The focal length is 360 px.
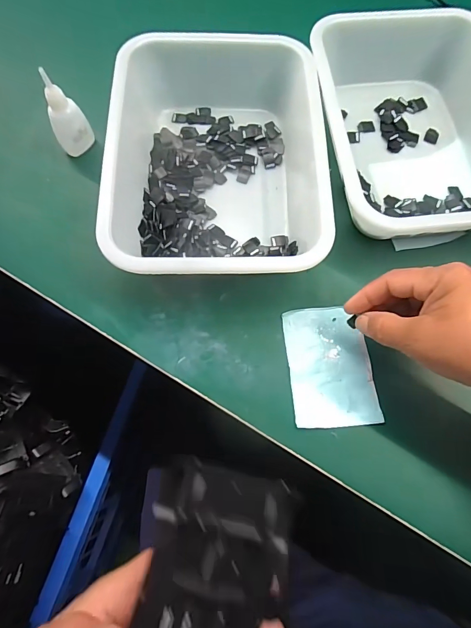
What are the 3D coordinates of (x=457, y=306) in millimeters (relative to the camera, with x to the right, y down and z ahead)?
(136, -5, 220)

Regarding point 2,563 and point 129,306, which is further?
point 2,563

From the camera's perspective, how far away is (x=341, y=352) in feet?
1.03

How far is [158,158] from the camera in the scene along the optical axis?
14.44 inches

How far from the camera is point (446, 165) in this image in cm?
38.4

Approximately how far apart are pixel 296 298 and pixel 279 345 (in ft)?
0.16

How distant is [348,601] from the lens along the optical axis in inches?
13.83

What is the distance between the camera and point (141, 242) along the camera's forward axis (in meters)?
0.33

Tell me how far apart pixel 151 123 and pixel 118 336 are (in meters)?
0.23

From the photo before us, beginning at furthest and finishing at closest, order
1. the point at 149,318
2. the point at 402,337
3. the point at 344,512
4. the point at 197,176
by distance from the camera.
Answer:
the point at 344,512 > the point at 197,176 > the point at 149,318 > the point at 402,337

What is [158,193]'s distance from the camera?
35.3 centimetres

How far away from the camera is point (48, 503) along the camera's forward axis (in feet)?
1.58

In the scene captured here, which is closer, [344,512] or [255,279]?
[255,279]

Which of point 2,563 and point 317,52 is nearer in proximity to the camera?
point 317,52

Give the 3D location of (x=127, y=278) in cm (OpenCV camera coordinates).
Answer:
(-9.7, -3.2, 33.2)

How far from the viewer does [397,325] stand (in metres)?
0.25

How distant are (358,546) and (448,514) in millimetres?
175

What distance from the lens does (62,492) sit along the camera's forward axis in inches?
20.00

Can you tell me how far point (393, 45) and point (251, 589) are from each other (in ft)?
1.71

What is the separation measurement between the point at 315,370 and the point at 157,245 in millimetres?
177

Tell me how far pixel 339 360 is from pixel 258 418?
0.09 m

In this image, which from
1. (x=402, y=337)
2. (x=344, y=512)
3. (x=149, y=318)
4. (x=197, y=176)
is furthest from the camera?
(x=344, y=512)

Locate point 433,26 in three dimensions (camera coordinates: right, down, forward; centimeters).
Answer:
(20.6, -29.9, 37.3)
